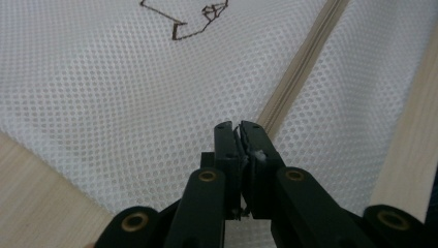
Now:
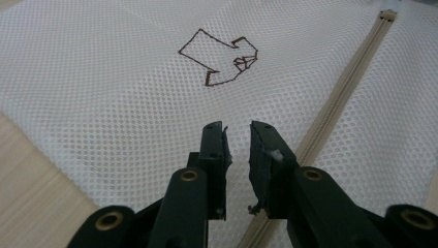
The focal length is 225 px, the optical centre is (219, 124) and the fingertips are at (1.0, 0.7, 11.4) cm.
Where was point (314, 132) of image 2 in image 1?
[283, 88]
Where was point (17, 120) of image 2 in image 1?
out of view
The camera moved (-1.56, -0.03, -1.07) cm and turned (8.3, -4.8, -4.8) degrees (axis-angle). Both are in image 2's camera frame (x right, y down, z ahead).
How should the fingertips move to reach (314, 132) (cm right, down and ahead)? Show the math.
Match in image 1: (283, 88)
Lens distortion: small
Without the rotation = (283, 88) rotated by (-8.3, 4.8, 4.8) degrees = (305, 127)
Disparity in x = 305 - 314 = -9 px, too small to triangulate
Depth by eye ≈ 15.3 cm
Right of the camera = (x - centre x) · depth / focal length = (314 - 219) · 15.3 / 225 = 6.5 cm
Down from the camera = (y - centre y) · depth / focal length = (132 - 124) · 15.3 / 225 = 0.5 cm
From the fingertips = (right, down, depth) - fingertips = (6.5, 0.5, 15.3) - (1.0, 0.7, 11.4) = (5.5, -0.2, 3.9) cm
Between the fingers? no
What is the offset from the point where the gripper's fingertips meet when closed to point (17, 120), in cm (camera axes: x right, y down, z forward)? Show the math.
Match in image 1: out of view, so can't triangulate
Depth by eye ≈ 17.1 cm
Right of the camera = (x - centre x) · depth / focal length = (17 - 219) · 17.1 / 225 = -15.4 cm
Down from the camera = (y - centre y) · depth / focal length = (120 - 124) · 17.1 / 225 = -0.3 cm
From the fingertips = (right, down, depth) - fingertips = (-15.4, -0.3, 17.1) - (1.0, 0.7, 11.4) = (-16.4, -1.0, 5.7) cm
Between the fingers? no
